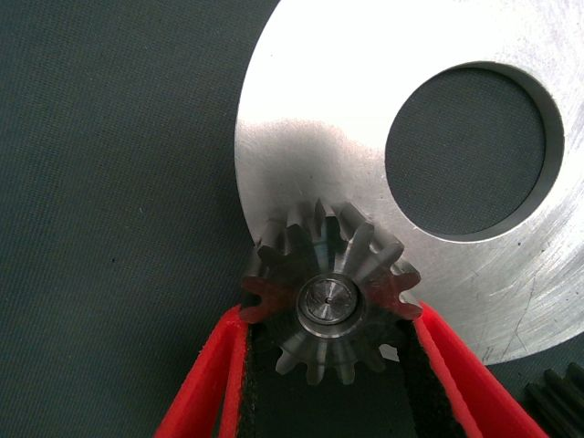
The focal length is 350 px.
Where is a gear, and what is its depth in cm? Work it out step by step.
Location: (329, 278)
Edges: (276, 369), (372, 225)
Size in pixels = √((372 − 276)² + (369 − 225)²) = 173 px
Physical size ≈ 4.1 cm
Depth = focal length × physical size ÷ size in pixels = 350 × 4.1 ÷ 173 = 8.3 cm
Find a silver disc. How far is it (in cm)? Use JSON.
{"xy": [338, 66], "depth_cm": 9.7}
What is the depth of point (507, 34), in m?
0.095
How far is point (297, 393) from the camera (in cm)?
12.9
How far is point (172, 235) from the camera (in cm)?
11.6
